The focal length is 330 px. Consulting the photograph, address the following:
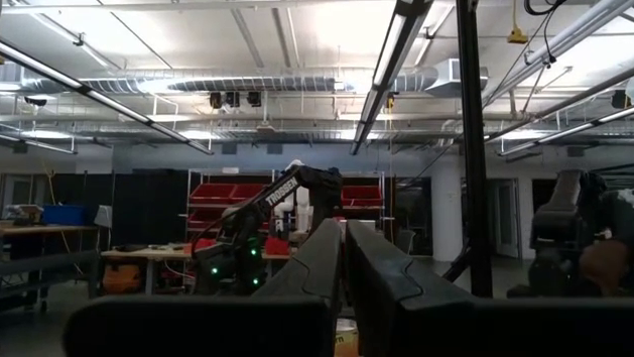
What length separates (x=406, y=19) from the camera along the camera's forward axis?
6.820 ft

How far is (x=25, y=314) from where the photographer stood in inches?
135.97

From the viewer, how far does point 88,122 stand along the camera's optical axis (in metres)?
4.67

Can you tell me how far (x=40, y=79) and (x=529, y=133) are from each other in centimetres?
630.1

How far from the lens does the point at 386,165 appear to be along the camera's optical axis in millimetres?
4937

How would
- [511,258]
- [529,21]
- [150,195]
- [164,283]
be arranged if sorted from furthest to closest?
[511,258] → [150,195] → [164,283] → [529,21]

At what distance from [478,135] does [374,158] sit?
4.27 meters

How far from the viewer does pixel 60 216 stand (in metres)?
3.43

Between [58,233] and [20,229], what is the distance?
482 mm

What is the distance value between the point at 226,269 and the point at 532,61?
3.47m

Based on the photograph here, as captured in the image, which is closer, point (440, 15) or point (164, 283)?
point (440, 15)

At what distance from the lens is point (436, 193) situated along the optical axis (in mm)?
4813

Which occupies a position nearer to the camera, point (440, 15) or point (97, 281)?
point (440, 15)

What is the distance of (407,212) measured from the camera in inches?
186.31

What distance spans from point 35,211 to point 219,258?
3.91 m

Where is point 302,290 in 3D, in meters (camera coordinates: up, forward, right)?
(-0.021, 0.060, -0.003)

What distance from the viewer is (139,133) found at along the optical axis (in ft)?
15.67

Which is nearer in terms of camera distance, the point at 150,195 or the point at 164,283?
the point at 164,283

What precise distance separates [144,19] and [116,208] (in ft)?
7.26

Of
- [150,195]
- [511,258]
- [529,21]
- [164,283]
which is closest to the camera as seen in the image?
[529,21]

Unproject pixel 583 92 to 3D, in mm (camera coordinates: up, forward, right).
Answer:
(1015, 3795, 3135)

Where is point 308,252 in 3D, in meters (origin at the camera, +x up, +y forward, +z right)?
(-0.018, 0.078, -0.002)

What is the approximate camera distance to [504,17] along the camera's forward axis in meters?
2.84
